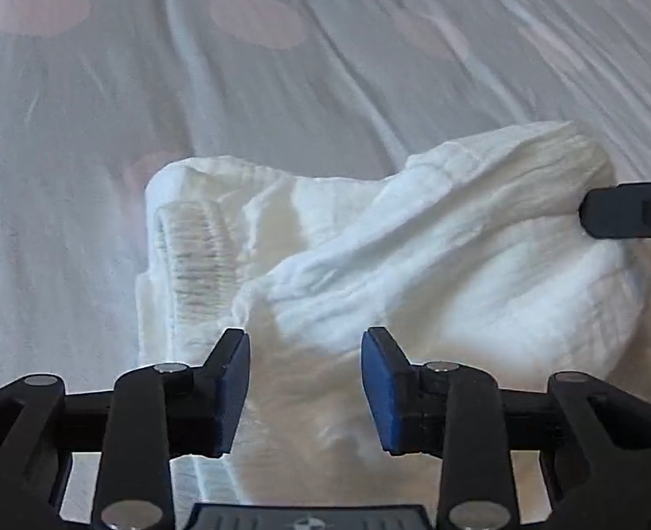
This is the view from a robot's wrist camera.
The image puts the bed seen at (27,5) at a depth of 303 mm.
The distance of the bed seen at (27,5) from the spot at pixel (494,183) is about 299 mm.
In the depth comparison of the spot at pixel (99,280) and the spot at pixel (314,480), the closer one is the spot at pixel (314,480).
The spot at pixel (99,280) lies at a distance from the spot at pixel (314,480) of about 121 mm.
